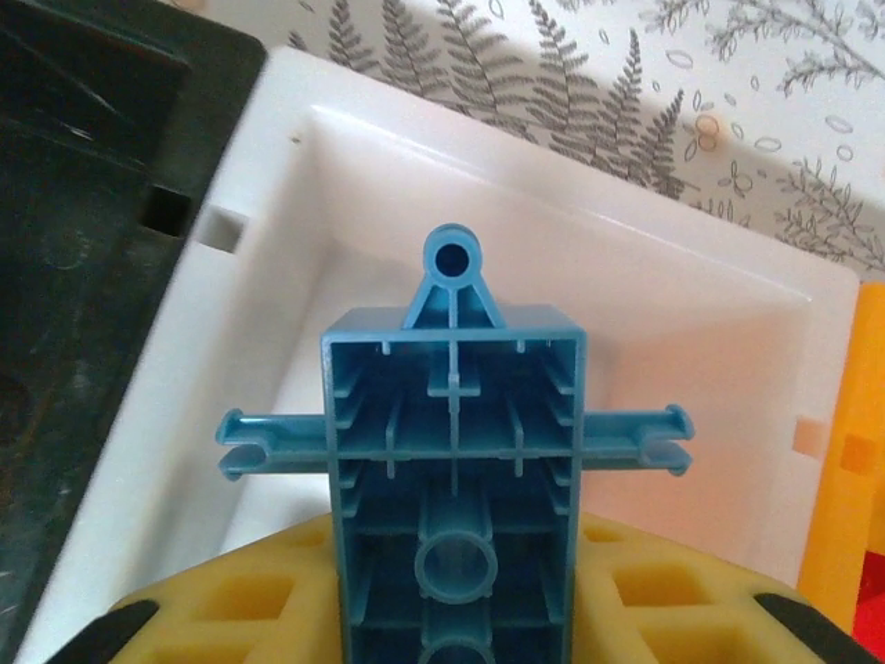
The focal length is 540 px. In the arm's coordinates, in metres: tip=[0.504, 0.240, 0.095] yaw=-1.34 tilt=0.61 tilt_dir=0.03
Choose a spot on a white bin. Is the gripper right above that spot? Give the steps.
White bin: pixel (650, 318)
Going straight down, the gripper lands at: (453, 537)
Error right in the picture ~ 0.057 m
Error up in the picture ~ 0.045 m
Picture right, in the arm's axes = (cos(yaw), sin(yaw)) = (cos(-1.34), sin(-1.34)) = (0.229, -0.973)
Picture up, in the arm's axes = (-sin(yaw), cos(yaw)) = (0.973, 0.229)
Move = error right * picture right + error up * picture up = 0.057 * (0.229, -0.973) + 0.045 * (0.973, 0.229) = (0.057, -0.045) m
New position = tip + move = (0.504, 0.240) + (0.057, -0.045) = (0.561, 0.195) m
Length of the move = sqrt(0.057**2 + (-0.045)**2) = 0.073 m
Lined up (within 0.02 m)? 0.073 >= 0.02, so no
